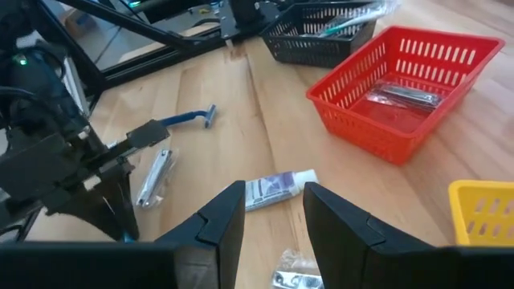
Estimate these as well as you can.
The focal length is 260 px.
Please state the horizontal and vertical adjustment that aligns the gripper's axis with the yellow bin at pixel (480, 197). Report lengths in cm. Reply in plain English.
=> Aligning the claw with the yellow bin at pixel (480, 197) in the tool frame takes 13.0 cm right and 3.1 cm down.
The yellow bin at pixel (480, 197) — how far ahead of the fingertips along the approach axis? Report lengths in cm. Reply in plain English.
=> The along-axis distance from the fingertips to the yellow bin at pixel (480, 197) works out to 4.3 cm.
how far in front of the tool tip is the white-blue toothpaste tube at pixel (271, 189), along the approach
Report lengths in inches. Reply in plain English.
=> The approach-axis offset between the TCP and the white-blue toothpaste tube at pixel (271, 189) is 4.9 in.
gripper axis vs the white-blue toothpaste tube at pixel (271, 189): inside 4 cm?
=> no
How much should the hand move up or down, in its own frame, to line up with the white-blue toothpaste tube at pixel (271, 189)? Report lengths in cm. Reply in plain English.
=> In the tool frame, the vertical correction needed to align with the white-blue toothpaste tube at pixel (271, 189) is 7.1 cm down.
